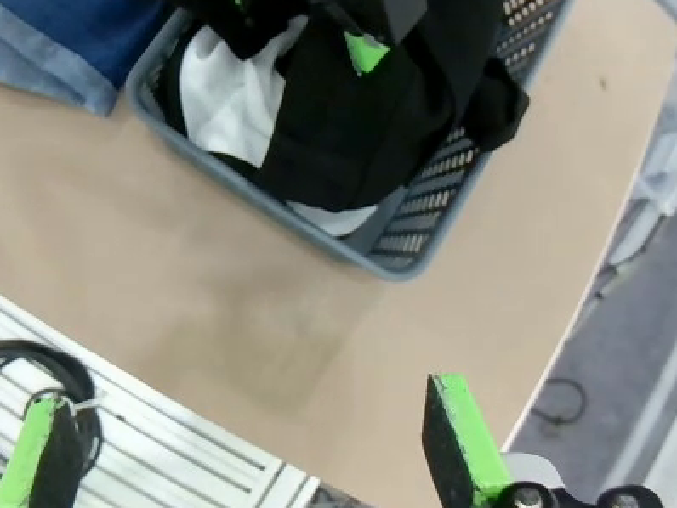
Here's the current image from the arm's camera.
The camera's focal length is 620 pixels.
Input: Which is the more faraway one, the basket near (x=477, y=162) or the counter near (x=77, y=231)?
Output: counter
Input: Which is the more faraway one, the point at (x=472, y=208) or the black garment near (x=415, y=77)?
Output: point at (x=472, y=208)
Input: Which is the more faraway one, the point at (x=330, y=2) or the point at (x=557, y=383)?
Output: point at (x=557, y=383)
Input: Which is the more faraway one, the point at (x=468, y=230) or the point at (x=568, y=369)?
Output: point at (x=568, y=369)
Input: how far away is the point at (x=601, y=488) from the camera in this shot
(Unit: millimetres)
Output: 1552
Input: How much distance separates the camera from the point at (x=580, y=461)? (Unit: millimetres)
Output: 1540
